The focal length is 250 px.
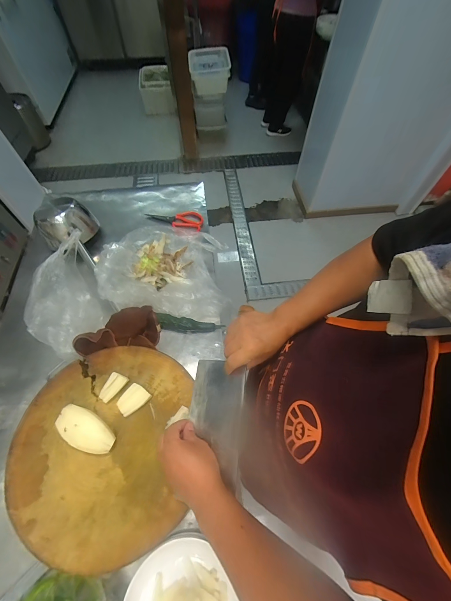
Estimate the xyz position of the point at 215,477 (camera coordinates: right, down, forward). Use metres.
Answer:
(-0.015, 0.251, 0.360)

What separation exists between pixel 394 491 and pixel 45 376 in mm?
714

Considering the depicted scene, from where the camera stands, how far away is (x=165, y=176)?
7.826 feet

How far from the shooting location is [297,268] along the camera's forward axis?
2.503 metres

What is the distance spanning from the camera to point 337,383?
28.9 centimetres

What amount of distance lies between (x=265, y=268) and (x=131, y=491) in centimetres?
222.7

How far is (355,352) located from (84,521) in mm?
512

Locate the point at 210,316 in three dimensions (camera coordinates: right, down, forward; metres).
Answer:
(-0.040, 0.044, 0.700)

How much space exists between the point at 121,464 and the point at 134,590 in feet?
0.602

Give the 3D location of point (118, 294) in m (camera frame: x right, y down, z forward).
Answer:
(-0.255, -0.014, 0.606)

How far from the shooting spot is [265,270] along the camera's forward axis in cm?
252.5

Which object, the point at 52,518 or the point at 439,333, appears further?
the point at 52,518

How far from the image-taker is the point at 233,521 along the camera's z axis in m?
0.316

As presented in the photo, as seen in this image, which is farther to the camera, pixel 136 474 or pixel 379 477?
pixel 136 474

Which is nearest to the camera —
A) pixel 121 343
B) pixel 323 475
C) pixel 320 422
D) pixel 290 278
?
pixel 323 475

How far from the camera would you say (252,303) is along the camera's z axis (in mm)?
1651

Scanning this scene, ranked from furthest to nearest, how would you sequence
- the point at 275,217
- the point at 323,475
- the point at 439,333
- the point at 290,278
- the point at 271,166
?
1. the point at 290,278
2. the point at 271,166
3. the point at 275,217
4. the point at 323,475
5. the point at 439,333

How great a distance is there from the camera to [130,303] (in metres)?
0.645

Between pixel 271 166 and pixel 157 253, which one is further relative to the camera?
pixel 271 166

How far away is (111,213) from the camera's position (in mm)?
882

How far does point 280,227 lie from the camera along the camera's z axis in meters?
2.127

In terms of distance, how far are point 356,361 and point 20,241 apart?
2.142m

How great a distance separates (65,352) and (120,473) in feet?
0.967
